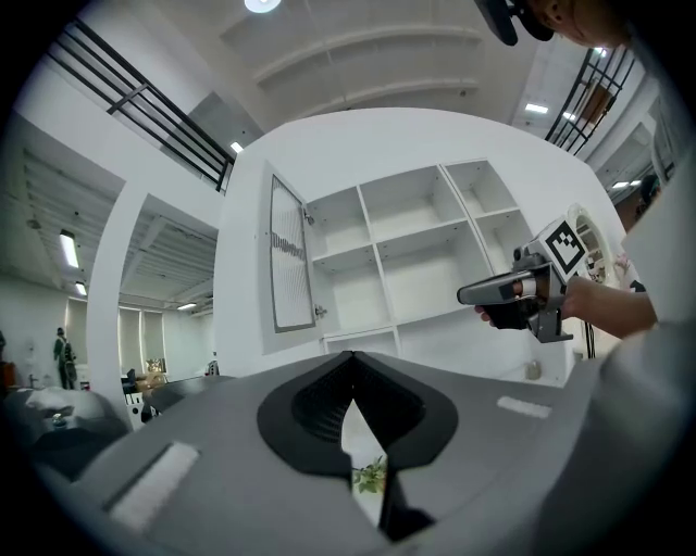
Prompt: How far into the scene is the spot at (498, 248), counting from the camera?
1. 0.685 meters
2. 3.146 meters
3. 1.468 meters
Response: 1.

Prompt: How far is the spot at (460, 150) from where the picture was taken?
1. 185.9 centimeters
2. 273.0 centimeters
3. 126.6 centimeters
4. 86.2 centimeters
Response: 4.

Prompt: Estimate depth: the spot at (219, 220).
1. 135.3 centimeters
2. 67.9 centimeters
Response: 1.

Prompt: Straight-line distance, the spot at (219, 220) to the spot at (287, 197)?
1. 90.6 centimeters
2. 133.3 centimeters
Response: 2.

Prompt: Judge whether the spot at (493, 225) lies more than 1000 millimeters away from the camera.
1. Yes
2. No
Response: 2.

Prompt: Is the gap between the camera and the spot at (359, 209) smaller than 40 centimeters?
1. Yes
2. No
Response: 2.

